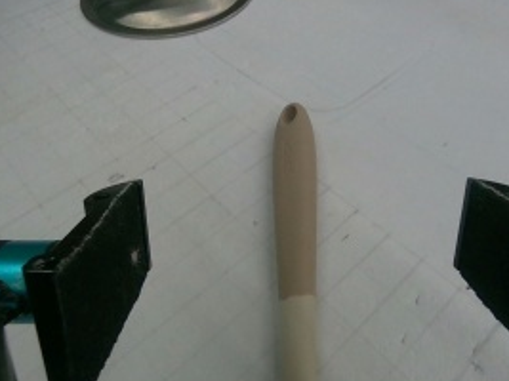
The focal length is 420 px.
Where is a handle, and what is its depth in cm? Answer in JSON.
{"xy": [294, 145], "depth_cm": 22.0}
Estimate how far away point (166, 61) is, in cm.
29.3
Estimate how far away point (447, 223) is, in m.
0.20
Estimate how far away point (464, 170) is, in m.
0.23
